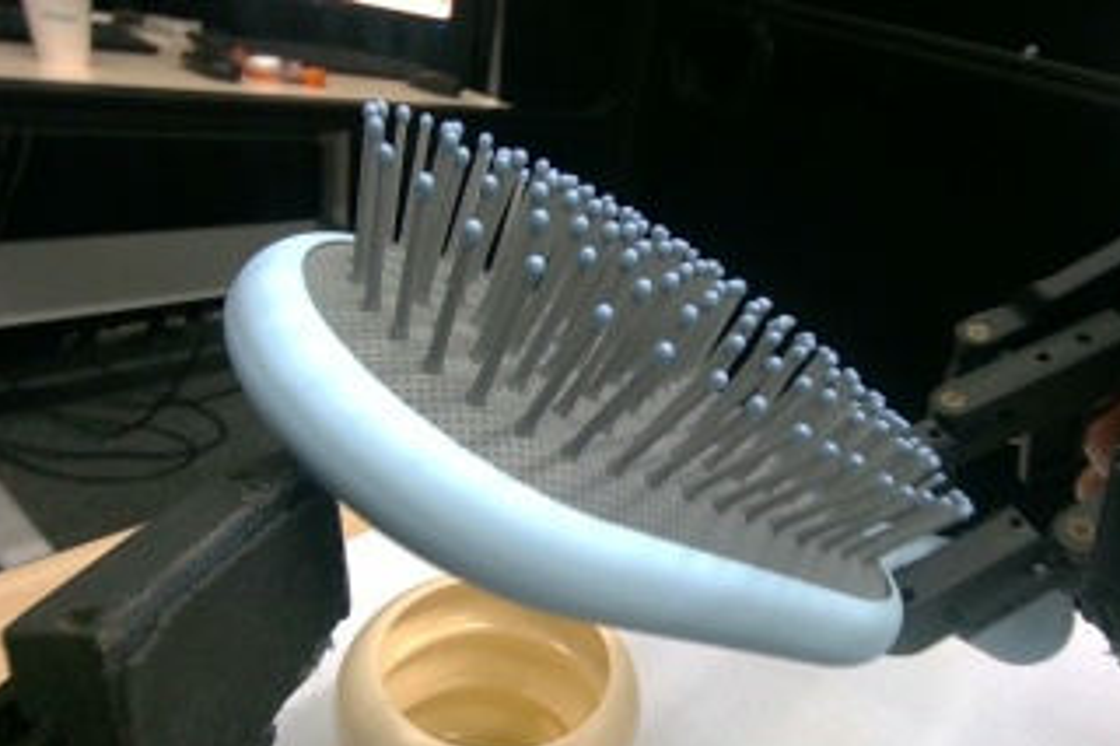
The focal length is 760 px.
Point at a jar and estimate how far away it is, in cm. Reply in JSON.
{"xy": [484, 702], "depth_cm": 28.9}
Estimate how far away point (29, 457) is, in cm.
139.4
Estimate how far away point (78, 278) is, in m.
1.383
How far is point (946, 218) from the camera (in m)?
1.205
